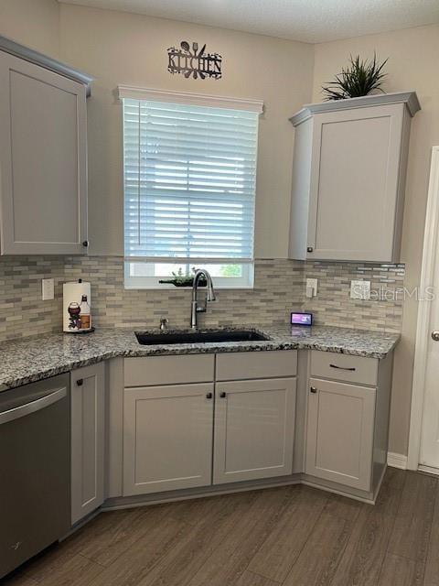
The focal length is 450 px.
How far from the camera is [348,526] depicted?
2.37m

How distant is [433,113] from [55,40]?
2.31 metres

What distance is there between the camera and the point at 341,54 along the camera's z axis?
9.88 feet

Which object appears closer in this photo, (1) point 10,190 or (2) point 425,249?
(1) point 10,190

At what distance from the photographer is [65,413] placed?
207cm

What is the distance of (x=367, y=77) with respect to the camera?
276 cm

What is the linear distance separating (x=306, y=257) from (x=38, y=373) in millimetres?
1776

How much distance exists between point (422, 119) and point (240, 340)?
1.80m

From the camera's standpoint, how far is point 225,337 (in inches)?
118

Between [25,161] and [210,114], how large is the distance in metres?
1.31

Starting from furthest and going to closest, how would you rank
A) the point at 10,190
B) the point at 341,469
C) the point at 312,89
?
the point at 312,89 → the point at 341,469 → the point at 10,190

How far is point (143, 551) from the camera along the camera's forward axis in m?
2.13

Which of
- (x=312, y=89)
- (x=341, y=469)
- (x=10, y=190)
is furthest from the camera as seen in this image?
(x=312, y=89)

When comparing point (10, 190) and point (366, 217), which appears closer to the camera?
point (10, 190)

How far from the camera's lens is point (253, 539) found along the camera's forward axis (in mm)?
2242

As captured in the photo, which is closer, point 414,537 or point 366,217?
point 414,537

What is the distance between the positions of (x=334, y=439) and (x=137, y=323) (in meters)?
1.41

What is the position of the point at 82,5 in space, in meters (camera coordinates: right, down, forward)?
(-0.81, -1.70, 2.64)

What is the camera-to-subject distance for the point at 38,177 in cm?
222

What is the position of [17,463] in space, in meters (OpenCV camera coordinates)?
(-0.83, 0.71, 1.85)

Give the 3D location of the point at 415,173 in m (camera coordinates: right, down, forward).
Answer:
(1.23, -0.75, 2.81)

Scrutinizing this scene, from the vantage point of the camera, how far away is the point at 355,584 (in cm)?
196

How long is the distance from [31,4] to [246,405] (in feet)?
8.28
